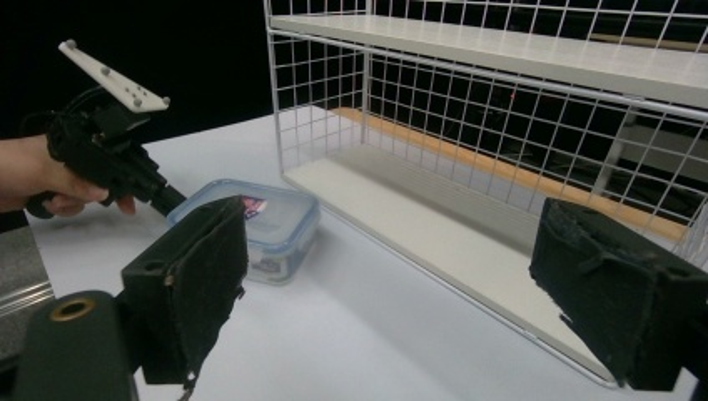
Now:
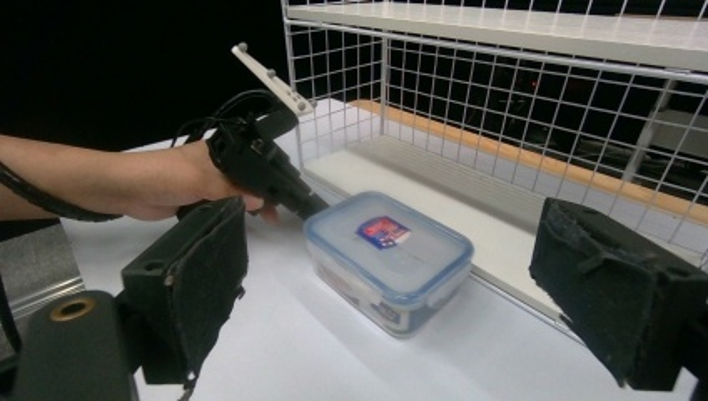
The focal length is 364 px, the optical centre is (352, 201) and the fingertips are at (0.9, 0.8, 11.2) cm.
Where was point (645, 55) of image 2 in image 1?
[607, 81]
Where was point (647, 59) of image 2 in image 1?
[609, 85]
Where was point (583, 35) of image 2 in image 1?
[553, 59]
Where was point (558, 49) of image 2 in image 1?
[530, 71]
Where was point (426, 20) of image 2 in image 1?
[406, 37]
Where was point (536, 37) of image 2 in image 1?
[509, 59]
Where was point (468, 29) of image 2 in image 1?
[445, 48]
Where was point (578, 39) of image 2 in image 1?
[548, 63]
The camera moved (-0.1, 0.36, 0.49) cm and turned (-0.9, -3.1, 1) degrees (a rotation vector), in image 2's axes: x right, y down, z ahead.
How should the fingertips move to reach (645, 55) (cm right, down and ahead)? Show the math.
Match in image 1: (607, 81)
Lens distortion: small, but the parallax is too slight for a reliable depth
Depth ≈ 19.5 cm
Right of the camera ≈ 15.9 cm
Down from the camera ≈ -7.9 cm
From the fingertips = (right, down, depth) − fingertips = (15.9, -7.9, 19.5) − (0.9, 0.8, 11.2) = (15.0, -8.7, 8.3) cm
Between the fingers? no
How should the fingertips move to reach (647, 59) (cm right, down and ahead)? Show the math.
Match in image 1: (609, 85)
Lens distortion: small
With the camera's turn undone = (609, 85) rotated by (0.9, 3.1, -1) degrees = (639, 69)
Disparity in y = 69 − 59 = 10 px
Pixels from centre = 69 − 201 = -132 px
Depth = (focal length × move down − pixels from centre × move ahead) / disparity = (364 × 0.36 − (-132) × 0.49) / 10 = (131.04 − (-64.68)) / 10 = 195.72 / 10 = 19.6 cm
Right of the camera ≈ 16.1 cm
Down from the camera ≈ -7.7 cm
From the fingertips = (right, down, depth) − fingertips = (16.1, -7.7, 19.6) − (0.9, 0.8, 11.2) = (15.2, -8.5, 8.4) cm
Between the fingers? no
